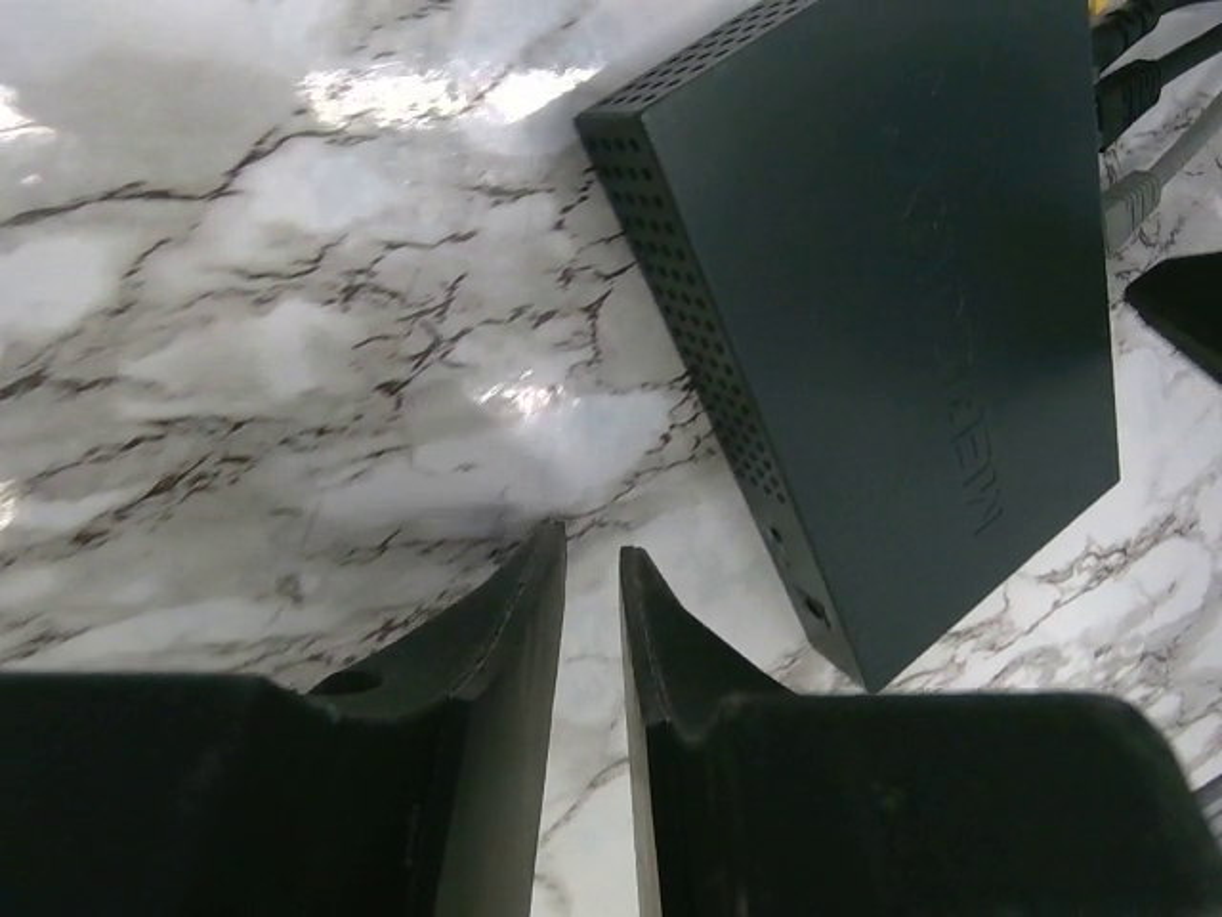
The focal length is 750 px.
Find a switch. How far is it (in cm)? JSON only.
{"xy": [898, 289], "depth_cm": 14.8}
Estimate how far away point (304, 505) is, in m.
0.136
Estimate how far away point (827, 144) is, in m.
0.129
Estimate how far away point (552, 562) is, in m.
0.144
